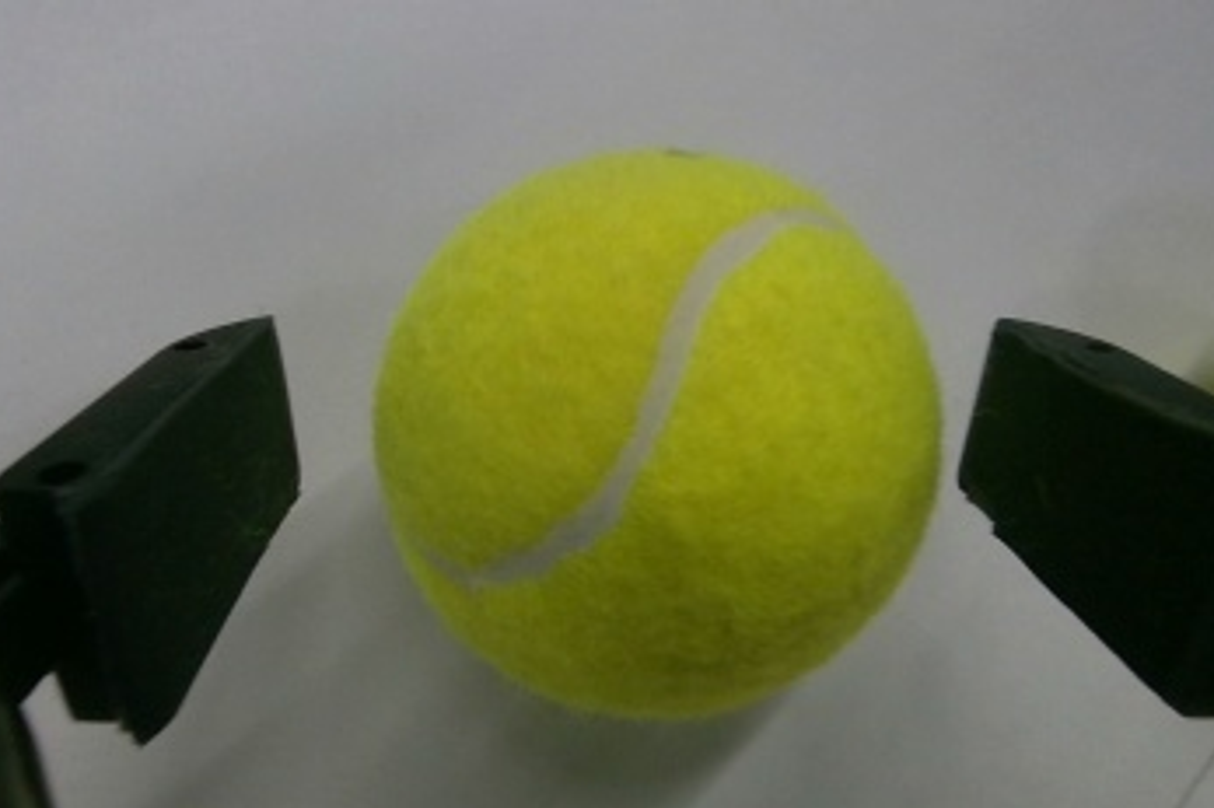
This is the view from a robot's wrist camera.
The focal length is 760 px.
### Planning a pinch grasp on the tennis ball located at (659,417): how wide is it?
5.6 cm

